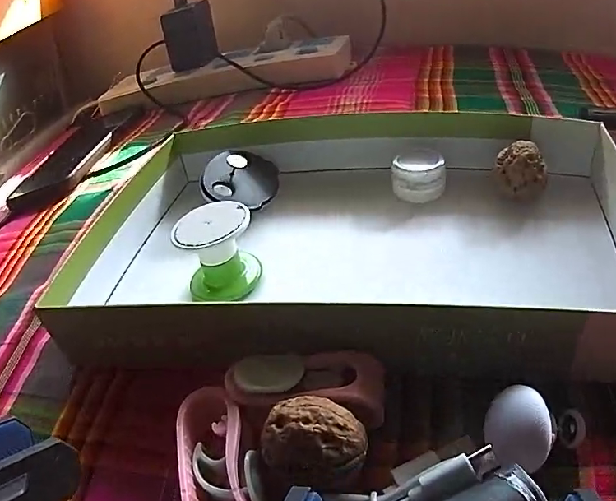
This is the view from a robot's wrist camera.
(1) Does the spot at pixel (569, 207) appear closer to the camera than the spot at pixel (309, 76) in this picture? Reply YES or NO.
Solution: YES
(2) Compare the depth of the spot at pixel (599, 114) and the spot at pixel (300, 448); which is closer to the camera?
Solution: the spot at pixel (300, 448)
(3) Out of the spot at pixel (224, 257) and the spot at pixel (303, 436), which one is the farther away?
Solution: the spot at pixel (224, 257)
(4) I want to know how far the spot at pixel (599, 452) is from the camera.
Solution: 12.7 cm
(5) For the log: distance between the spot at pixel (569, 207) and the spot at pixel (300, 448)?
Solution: 18.1 cm
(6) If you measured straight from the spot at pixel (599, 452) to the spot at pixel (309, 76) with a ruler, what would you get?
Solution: 39.3 cm
